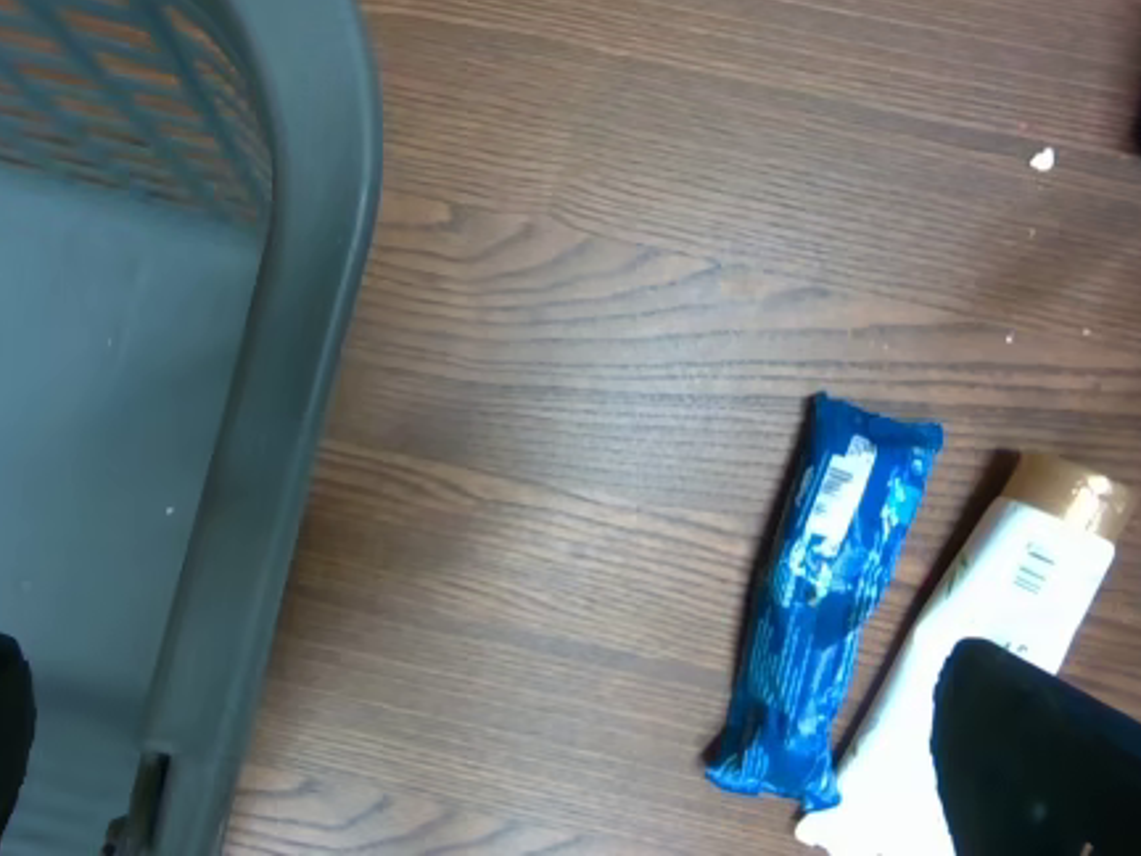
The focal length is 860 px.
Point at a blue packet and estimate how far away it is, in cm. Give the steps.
Position in the image: (870, 455)
Edges: (769, 791), (879, 416)
Span in the image = √((879 - 769)² + (791 - 416)²) = 391 px
True span ≈ 17.9 cm
Distance = focal length × true span / span in the image = 860 × 17.9 / 391 = 39.4 cm
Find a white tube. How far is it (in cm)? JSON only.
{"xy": [1015, 593], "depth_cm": 37.3}
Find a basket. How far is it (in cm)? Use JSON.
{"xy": [1, 117], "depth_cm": 32.6}
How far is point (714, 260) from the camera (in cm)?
41.5
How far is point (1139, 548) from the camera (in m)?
0.41
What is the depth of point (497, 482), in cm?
41.4
